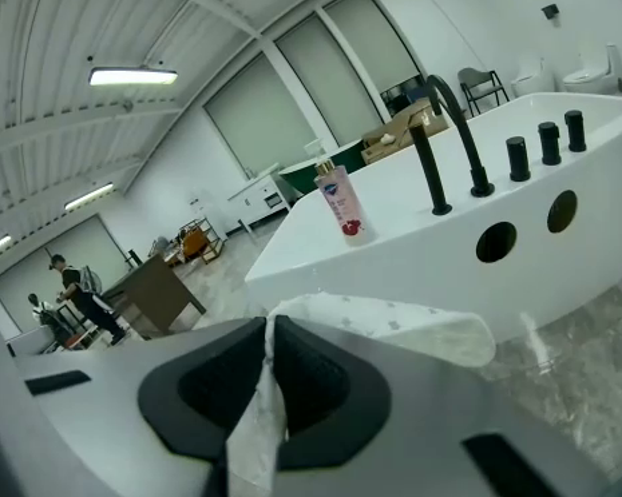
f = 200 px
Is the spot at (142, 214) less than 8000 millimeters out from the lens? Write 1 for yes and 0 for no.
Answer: 1
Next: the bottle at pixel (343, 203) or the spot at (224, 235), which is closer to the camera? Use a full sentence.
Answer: In the depth comparison of the bottle at pixel (343, 203) and the spot at (224, 235), the closer one is the bottle at pixel (343, 203).
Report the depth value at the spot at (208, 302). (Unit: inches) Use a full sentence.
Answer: In this image, the depth of the spot at (208, 302) is roughly 78.6 inches.
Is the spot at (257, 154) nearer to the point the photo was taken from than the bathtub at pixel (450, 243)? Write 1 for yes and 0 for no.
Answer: 0
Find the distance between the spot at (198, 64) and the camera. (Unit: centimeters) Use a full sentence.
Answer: In this image, the depth of the spot at (198, 64) is roughly 206.3 centimeters.
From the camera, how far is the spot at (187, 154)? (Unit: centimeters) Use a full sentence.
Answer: From the viewpoint of this photo, the spot at (187, 154) is 341.7 centimeters away.
